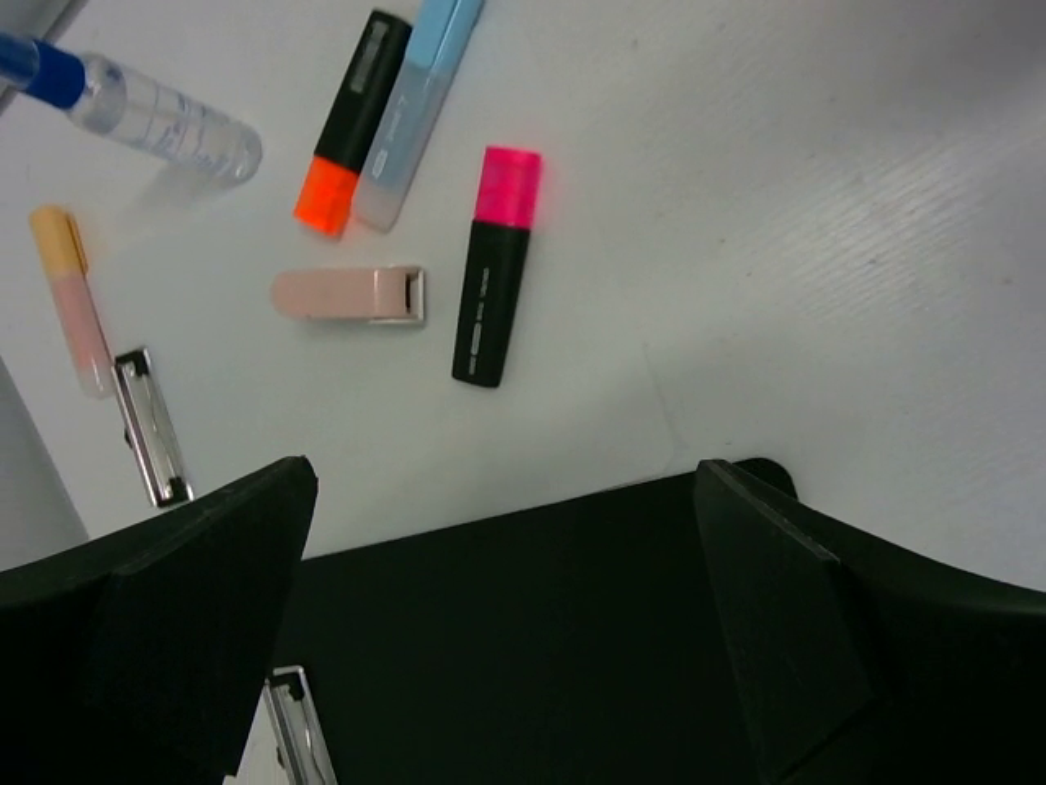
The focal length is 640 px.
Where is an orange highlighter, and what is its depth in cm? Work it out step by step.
Location: (56, 233)
Endpoints: (47, 206), (104, 396)
Size in pixels = √((104 − 47)² + (396 − 206)²) = 198 px
Actual size ≈ 11.8 cm
Distance from the camera = focal length × actual size / size in pixels = 640 × 11.8 / 198 = 38.1 cm
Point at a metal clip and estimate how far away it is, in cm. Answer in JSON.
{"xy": [288, 695], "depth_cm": 36.1}
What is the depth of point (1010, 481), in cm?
22.9
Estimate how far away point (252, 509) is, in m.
0.118
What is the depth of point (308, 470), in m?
0.150
